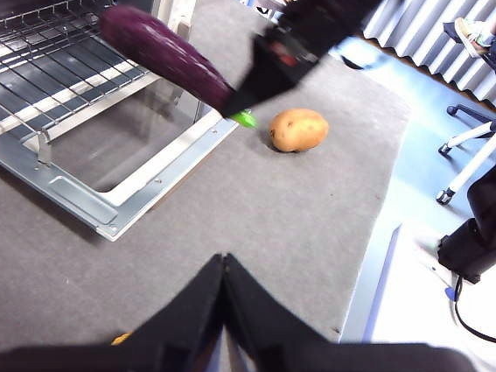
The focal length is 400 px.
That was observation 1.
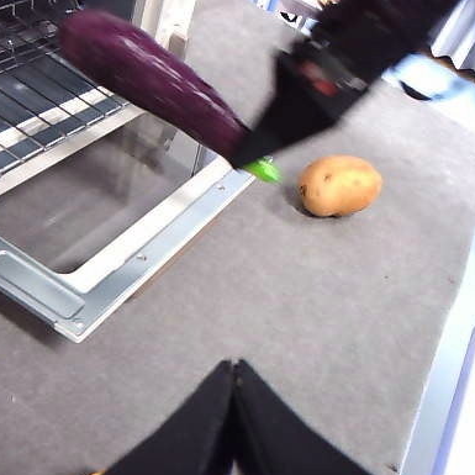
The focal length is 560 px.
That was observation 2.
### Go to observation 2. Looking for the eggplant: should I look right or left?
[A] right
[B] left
[B]

